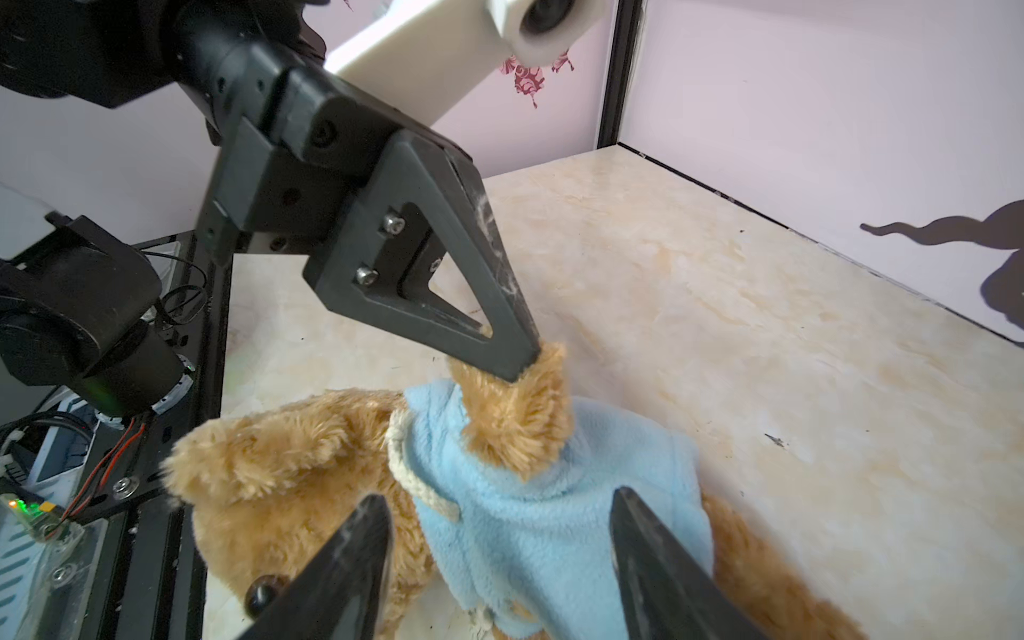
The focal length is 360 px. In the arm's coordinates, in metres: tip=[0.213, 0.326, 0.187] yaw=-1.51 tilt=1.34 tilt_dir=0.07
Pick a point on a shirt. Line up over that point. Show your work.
Shirt: pixel (553, 526)
Where the gripper would land: (496, 580)
Error right in the picture ~ 0.021 m
Error up in the picture ~ 0.010 m
Picture right, in the arm's axes = (cos(yaw), sin(yaw)) = (cos(-1.51), sin(-1.51)) = (0.061, -0.998)
Picture up, in the arm's axes = (-sin(yaw), cos(yaw)) = (0.998, 0.061)
Move = error right * picture right + error up * picture up = 0.021 * (0.061, -0.998) + 0.010 * (0.998, 0.061) = (0.011, -0.020) m
New position = tip + move = (0.213, 0.326) + (0.011, -0.020) = (0.224, 0.306) m
Distance to move = sqrt(0.011**2 + (-0.020)**2) = 0.023 m
Lined up to begin with (within 0.02 m)? 0.023 >= 0.02, so no
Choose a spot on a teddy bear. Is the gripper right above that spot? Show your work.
Teddy bear: pixel (289, 470)
Where the gripper would land: (496, 580)
Error right in the picture ~ -0.087 m
Error up in the picture ~ 0.035 m
Picture right, in the arm's axes = (cos(yaw), sin(yaw)) = (cos(-1.51), sin(-1.51)) = (0.061, -0.998)
Picture up, in the arm's axes = (-sin(yaw), cos(yaw)) = (0.998, 0.061)
Move = error right * picture right + error up * picture up = -0.087 * (0.061, -0.998) + 0.035 * (0.998, 0.061) = (0.030, 0.089) m
New position = tip + move = (0.213, 0.326) + (0.030, 0.089) = (0.243, 0.415) m
Distance to move = sqrt(0.030**2 + 0.089**2) = 0.094 m
Lined up (within 0.02 m)? 0.094 >= 0.02, so no
